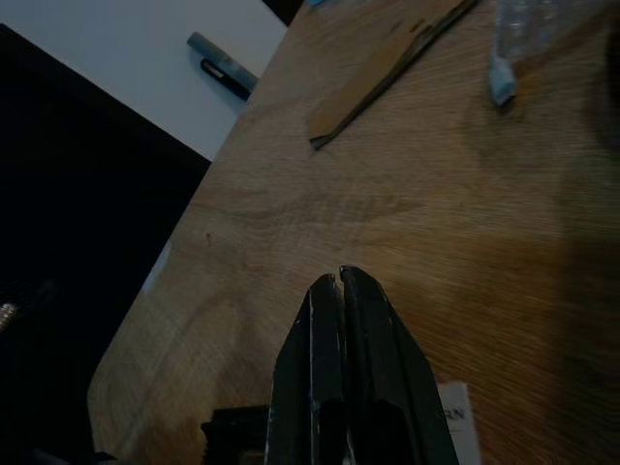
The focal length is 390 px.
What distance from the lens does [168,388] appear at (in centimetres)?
31.0

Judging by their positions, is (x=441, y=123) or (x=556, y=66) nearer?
(x=556, y=66)

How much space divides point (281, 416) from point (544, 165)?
0.148 metres

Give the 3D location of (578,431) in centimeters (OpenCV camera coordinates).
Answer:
(7.6, 5.8, 11.1)

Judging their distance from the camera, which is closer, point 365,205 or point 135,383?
point 365,205

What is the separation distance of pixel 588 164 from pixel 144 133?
2.508 ft

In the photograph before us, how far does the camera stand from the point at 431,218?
0.634 feet

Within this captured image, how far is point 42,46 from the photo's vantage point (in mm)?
621

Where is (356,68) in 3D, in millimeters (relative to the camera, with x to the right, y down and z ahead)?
(40, -133, 333)

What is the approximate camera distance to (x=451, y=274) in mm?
169

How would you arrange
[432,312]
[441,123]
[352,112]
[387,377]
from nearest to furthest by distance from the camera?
[387,377] < [432,312] < [441,123] < [352,112]

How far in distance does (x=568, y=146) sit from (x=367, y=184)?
0.112 m

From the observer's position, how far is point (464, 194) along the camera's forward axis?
0.605 feet

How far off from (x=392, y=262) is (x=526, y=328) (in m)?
0.074

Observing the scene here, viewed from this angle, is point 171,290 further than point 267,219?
Yes

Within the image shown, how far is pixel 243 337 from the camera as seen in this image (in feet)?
0.873

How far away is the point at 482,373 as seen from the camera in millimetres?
138

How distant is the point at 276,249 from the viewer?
29.3 centimetres

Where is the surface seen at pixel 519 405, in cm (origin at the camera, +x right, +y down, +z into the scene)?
(6.7, 5.7, 12.5)

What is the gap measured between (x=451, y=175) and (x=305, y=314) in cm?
13.6

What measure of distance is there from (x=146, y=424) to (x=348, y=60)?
34.9 centimetres

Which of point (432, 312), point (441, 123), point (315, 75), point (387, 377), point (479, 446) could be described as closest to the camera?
point (387, 377)

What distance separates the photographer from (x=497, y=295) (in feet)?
0.490
